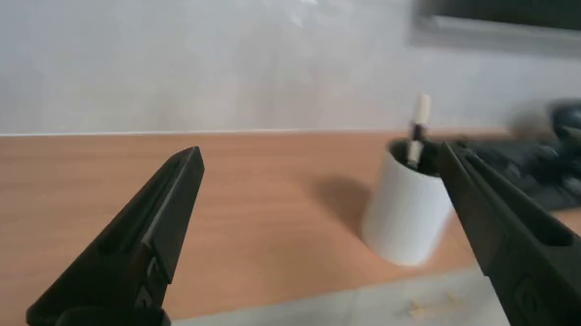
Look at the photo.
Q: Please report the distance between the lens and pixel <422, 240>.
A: Looks like 54.5 cm.
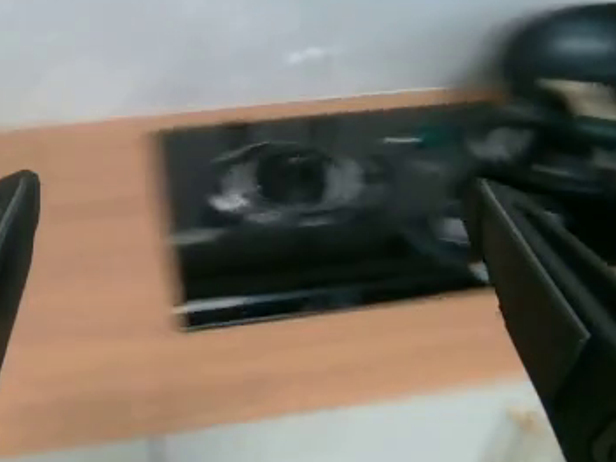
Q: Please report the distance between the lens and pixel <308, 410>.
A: Looks like 45.8 cm.
